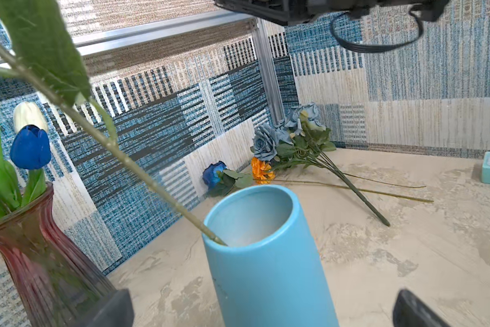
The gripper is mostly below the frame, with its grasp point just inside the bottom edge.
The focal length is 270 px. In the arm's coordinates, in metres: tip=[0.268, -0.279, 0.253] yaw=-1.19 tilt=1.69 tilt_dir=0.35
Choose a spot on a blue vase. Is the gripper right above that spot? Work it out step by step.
Blue vase: pixel (264, 271)
Going straight down, the gripper lands: below the image
Error right in the image ≈ -0.006 m
Error up in the image ≈ 0.056 m
Image right, in the arm's axes = (cos(yaw), sin(yaw)) = (cos(-1.19), sin(-1.19)) = (0.372, -0.928)
Image up, in the arm's axes = (-sin(yaw), cos(yaw)) = (0.928, 0.372)
Move = error right × image right + error up × image up = -0.006 × (0.372, -0.928) + 0.056 × (0.928, 0.372) = (0.050, 0.026) m
Target = tip + move = (0.268, -0.279) + (0.050, 0.026) = (0.318, -0.253) m
Length of the move = √(0.050² + 0.026²) = 0.056 m
Lined up (within 0.02 m)? 0.056 ≥ 0.02, so no
